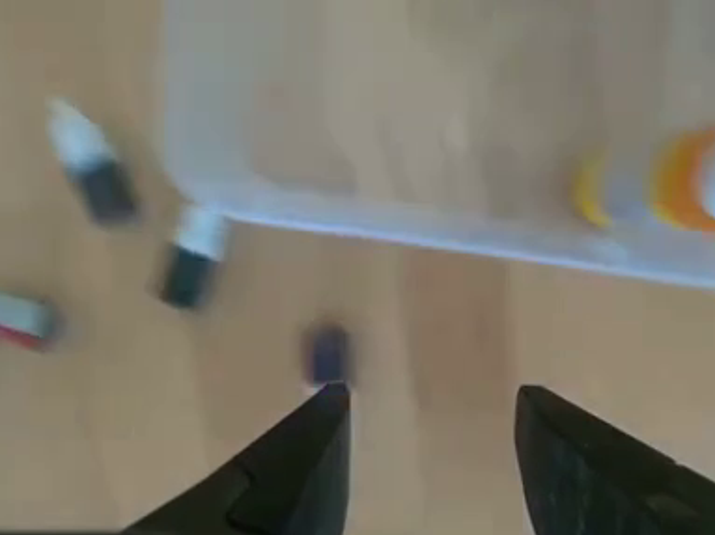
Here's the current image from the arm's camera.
The axial distance from the jaws to the tiny blue bottle located at [325, 353] is 13.8 cm.
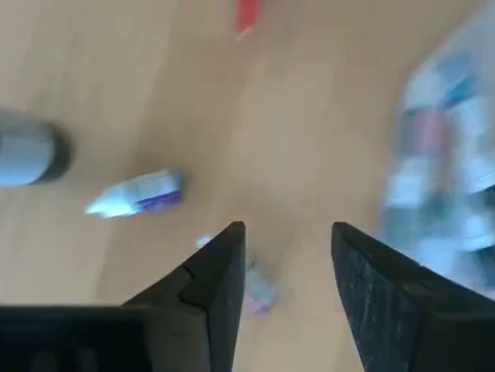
The axial distance from the jaws to the loose tiny bottles is 5.4 cm.
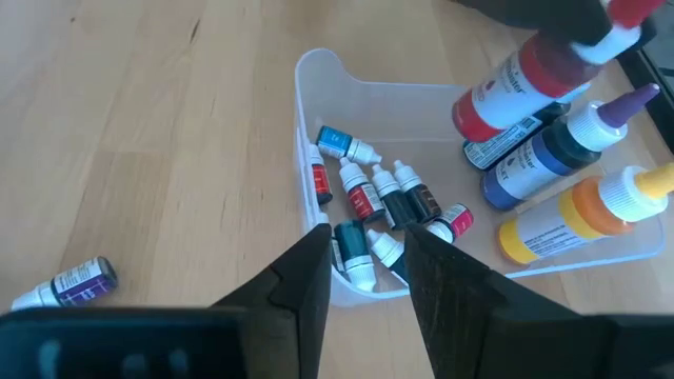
The axial distance from the jaws to the yellow bottle located at [590, 214] is 7.6 cm.
